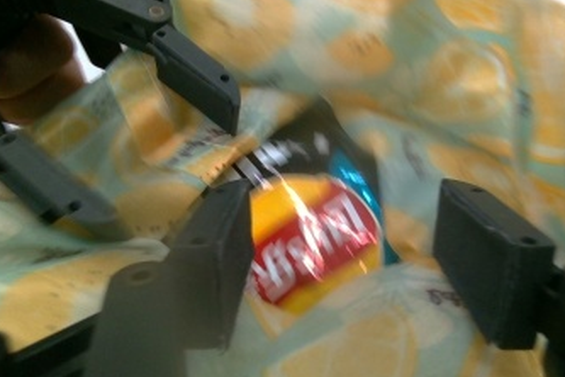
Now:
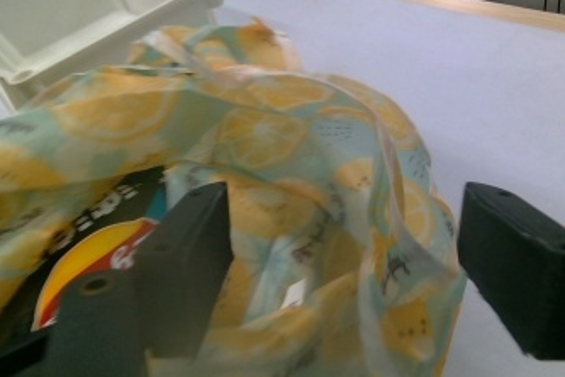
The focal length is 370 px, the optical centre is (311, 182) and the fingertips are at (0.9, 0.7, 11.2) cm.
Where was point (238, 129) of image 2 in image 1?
[445, 85]
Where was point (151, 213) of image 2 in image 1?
[334, 169]
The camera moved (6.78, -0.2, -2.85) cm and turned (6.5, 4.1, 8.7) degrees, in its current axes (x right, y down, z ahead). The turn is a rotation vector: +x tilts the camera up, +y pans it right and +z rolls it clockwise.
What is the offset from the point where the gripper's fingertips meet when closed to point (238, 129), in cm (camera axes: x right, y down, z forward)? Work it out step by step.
Match in image 1: (445, 85)
Lens distortion: small
Corrected for the turn = (445, 85) rotated by (-6.5, -4.1, -8.7) degrees = (401, 114)
Parallax in x = 401 − 238 = 163 px
Pixels from centre = 401 − 311 = 90 px
Depth = (focal length × move right − pixels from centre × move ahead) ÷ parallax = (370 × 6.78 − 90 × (-2.85)) ÷ 163 = (2508.6 − (-256.5)) ÷ 163 = 2765.1 ÷ 163 = 17.0 cm
Right of the camera = (x − centre x) × depth ÷ focal length = (238 − 311) × 17.0 ÷ 370 = -3.4 cm
Down from the camera = (y − centre y) × depth ÷ focal length = (129 − 182) × 17.0 ÷ 370 = -2.4 cm
From the fingertips = (right, down, depth) − fingertips = (-3.4, -2.4, 17.0) − (0.9, 0.7, 11.2) = (-4.3, -3.1, 5.8) cm
If I closed now, would that point be between the fingertips? no
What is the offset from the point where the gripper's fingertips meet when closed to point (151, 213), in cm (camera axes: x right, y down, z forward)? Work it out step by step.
Match in image 1: (334, 169)
Lens distortion: small
Corrected for the turn = (334, 169) rotated by (-6.5, -4.1, -8.7) degrees = (309, 210)
Parallax in x = 309 − 151 = 158 px
Pixels from centre = 309 − 311 = -2 px
Depth = (focal length × move right − pixels from centre × move ahead) ÷ parallax = (370 × 6.78 − (-2) × (-2.85)) ÷ 158 = (2508.6 − 5.7) ÷ 158 = 2502.9 ÷ 158 = 15.8 cm
Right of the camera = (x − centre x) × depth ÷ focal length = (151 − 311) × 15.8 ÷ 370 = -6.8 cm
Down from the camera = (y − centre y) × depth ÷ focal length = (213 − 182) × 15.8 ÷ 370 = 1.3 cm
From the fingertips = (right, down, depth) − fingertips = (-6.8, 1.3, 15.8) − (0.9, 0.7, 11.2) = (-7.7, 0.6, 4.6) cm
If I closed now, would that point be between the fingertips? no
